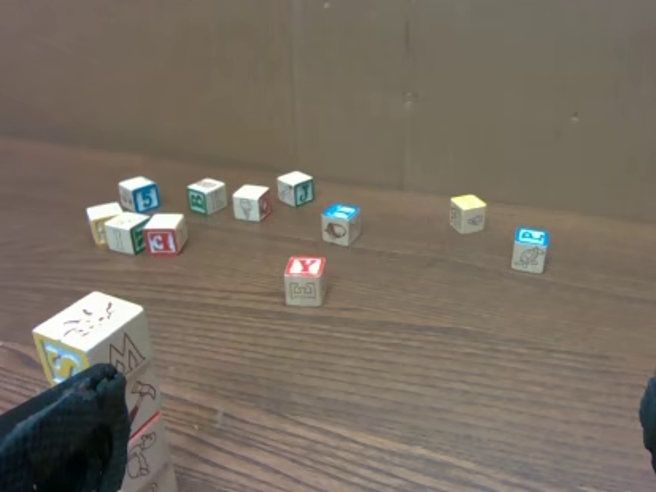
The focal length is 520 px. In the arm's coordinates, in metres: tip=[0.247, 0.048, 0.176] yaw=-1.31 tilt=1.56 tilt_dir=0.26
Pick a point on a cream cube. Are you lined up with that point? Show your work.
Cream cube: pixel (92, 334)
Where the gripper would land if lowered straight down: below the picture
Gap right in the picture ≈ -0.123 m
Gap up in the picture ≈ 0.095 m
Picture right, in the arm's axes = (cos(yaw), sin(yaw)) = (cos(-1.31), sin(-1.31)) = (0.258, -0.966)
Picture up, in the arm's axes = (-sin(yaw), cos(yaw)) = (0.966, 0.258)
Move = gap right × picture right + gap up × picture up = -0.123 × (0.258, -0.966) + 0.095 × (0.966, 0.258) = (0.060, 0.143) m
Goal = tip + move = (0.247, 0.048) + (0.060, 0.143) = (0.307, 0.191) m
Length of the move = √(0.060² + 0.143²) = 0.155 m
Lined up (within 0.02 m)? 0.155 ≥ 0.02, so no
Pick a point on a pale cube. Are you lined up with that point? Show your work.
Pale cube: pixel (340, 216)
Where the gripper would land if lowered straight down: below the picture
Gap right in the picture ≈ -0.054 m
Gap up in the picture ≈ 0.384 m
Picture right, in the arm's axes = (cos(yaw), sin(yaw)) = (cos(-1.31), sin(-1.31)) = (0.258, -0.966)
Picture up, in the arm's axes = (-sin(yaw), cos(yaw)) = (0.966, 0.258)
Move = gap right × picture right + gap up × picture up = -0.054 × (0.258, -0.966) + 0.384 × (0.966, 0.258) = (0.357, 0.151) m
Goal = tip + move = (0.247, 0.048) + (0.357, 0.151) = (0.604, 0.199) m
Length of the move = √(0.357² + 0.151²) = 0.388 m
Lined up (within 0.02 m)? 0.388 ≥ 0.02, so no
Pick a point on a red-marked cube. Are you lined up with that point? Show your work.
Red-marked cube: pixel (167, 224)
Where the gripper would land if lowered straight down: below the picture
Gap right in the picture ≈ -0.215 m
Gap up in the picture ≈ 0.359 m
Picture right, in the arm's axes = (cos(yaw), sin(yaw)) = (cos(-1.31), sin(-1.31)) = (0.258, -0.966)
Picture up, in the arm's axes = (-sin(yaw), cos(yaw)) = (0.966, 0.258)
Move = gap right × picture right + gap up × picture up = -0.215 × (0.258, -0.966) + 0.359 × (0.966, 0.258) = (0.291, 0.300) m
Goal = tip + move = (0.247, 0.048) + (0.291, 0.300) = (0.538, 0.348) m
Length of the move = √(0.291² + 0.300²) = 0.418 m
Lined up (within 0.02 m)? 0.418 ≥ 0.02, so no
